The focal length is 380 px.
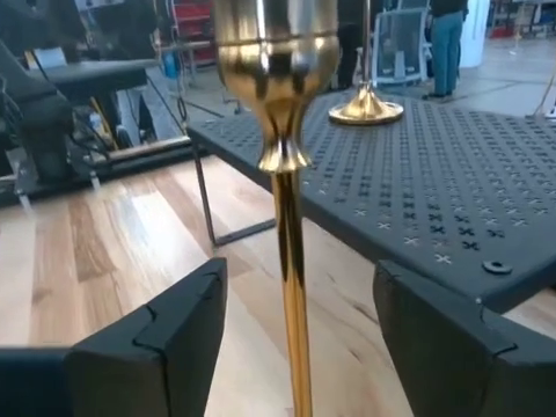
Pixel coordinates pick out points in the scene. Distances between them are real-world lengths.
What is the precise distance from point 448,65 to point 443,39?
0.892 feet

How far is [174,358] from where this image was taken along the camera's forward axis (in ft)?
0.207

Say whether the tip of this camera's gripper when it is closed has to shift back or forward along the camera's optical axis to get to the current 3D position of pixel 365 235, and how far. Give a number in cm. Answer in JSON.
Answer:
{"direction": "forward", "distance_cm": 5.8}

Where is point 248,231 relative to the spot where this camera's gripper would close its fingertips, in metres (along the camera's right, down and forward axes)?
(-0.042, 0.007, 0.337)

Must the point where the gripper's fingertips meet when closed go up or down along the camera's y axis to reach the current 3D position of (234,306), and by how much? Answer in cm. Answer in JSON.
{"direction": "down", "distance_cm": 6.7}

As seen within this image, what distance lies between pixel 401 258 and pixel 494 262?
0.033 meters

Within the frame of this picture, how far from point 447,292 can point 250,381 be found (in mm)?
215

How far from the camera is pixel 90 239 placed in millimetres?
459

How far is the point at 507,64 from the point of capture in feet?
17.624

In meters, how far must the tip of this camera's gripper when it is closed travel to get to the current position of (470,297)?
0.061

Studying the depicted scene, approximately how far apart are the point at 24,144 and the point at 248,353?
50.6 cm

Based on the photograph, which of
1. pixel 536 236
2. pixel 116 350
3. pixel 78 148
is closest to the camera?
pixel 116 350

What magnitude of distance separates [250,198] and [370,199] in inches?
13.46

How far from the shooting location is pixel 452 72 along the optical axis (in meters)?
4.032

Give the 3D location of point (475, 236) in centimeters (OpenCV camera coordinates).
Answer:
(8.1, 1.2, 15.9)

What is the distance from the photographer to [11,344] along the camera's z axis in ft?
1.011

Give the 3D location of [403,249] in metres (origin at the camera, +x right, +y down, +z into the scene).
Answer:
(0.050, 0.017, 0.154)

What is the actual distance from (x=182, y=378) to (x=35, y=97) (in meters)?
0.609

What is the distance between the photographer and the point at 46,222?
0.506 metres

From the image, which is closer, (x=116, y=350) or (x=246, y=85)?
(x=116, y=350)

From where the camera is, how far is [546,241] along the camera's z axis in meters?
0.152

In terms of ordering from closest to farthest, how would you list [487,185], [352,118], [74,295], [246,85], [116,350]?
[116,350]
[246,85]
[487,185]
[352,118]
[74,295]

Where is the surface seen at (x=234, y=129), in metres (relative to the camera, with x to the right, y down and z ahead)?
(-0.040, -0.073, 0.349)

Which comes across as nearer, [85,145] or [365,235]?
[365,235]

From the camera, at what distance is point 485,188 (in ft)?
0.649

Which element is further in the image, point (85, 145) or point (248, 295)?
point (85, 145)

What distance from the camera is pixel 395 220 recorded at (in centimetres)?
17.5
